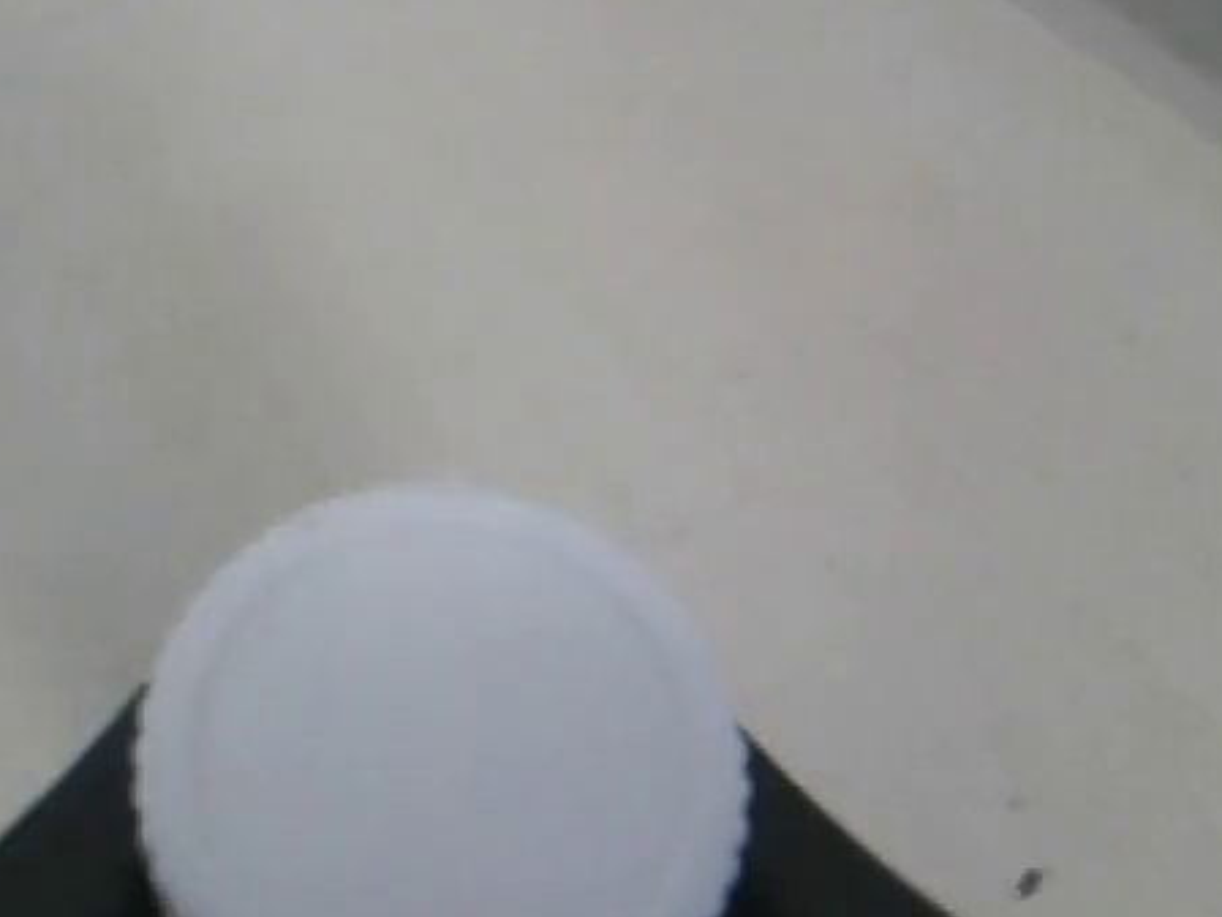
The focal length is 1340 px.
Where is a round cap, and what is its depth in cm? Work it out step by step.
Location: (439, 711)
Opposite edges: (134, 802), (747, 802)
Size in the image = 747 - 134 = 613 px
Physical size ≈ 3.3 cm
Depth = focal length × physical size / size in the image = 1340 × 3.3 / 613 = 7.2 cm
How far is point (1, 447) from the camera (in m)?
0.177
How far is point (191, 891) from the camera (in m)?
0.068
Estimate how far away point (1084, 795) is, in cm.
14.3
